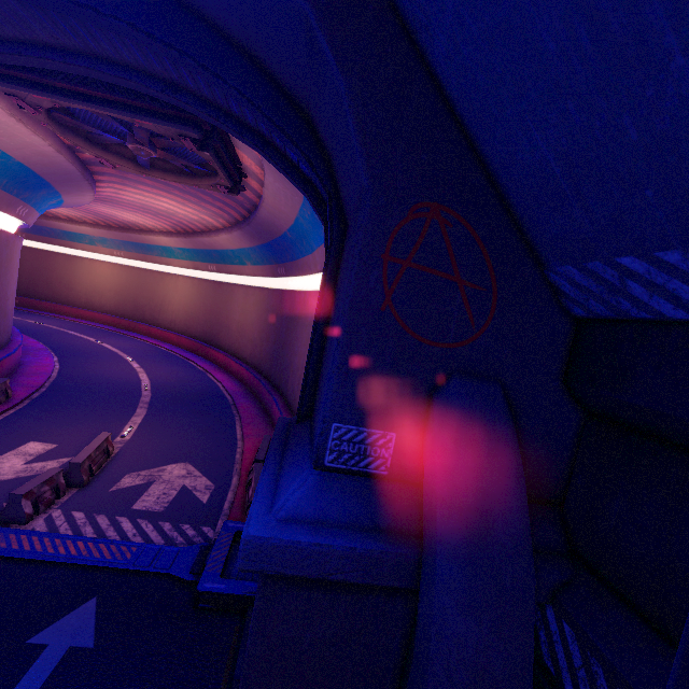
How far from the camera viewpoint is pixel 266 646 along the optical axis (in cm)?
443

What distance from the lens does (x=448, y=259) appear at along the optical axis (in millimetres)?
4574

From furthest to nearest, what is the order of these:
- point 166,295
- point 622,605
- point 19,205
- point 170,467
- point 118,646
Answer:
point 166,295, point 19,205, point 170,467, point 118,646, point 622,605

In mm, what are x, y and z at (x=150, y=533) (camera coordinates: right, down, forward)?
(-5301, 5154, 9398)

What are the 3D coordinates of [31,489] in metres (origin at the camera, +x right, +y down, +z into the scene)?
(-8.21, 3.80, 9.05)

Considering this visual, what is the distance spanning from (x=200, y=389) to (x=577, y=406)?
904 inches

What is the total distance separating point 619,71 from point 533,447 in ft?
14.1

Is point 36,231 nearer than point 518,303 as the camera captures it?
No

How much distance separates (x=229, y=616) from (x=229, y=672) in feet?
3.83

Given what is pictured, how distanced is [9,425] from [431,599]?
17437 mm

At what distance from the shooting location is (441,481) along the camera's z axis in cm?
408

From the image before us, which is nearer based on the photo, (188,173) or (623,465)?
(623,465)

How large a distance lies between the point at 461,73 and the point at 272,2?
280 centimetres

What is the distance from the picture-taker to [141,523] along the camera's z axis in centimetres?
970

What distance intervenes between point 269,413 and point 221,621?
13.2 meters

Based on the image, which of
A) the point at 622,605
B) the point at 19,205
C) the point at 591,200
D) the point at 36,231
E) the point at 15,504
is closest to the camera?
the point at 591,200

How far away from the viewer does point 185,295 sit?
37.3m

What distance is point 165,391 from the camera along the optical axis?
71.2 ft

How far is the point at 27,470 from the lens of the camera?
1108 cm

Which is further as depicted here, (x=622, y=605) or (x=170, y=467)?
(x=170, y=467)

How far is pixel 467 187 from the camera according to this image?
4504 millimetres

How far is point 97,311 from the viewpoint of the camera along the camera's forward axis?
42969 millimetres

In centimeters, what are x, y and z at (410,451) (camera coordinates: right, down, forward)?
(92, 149, 480)
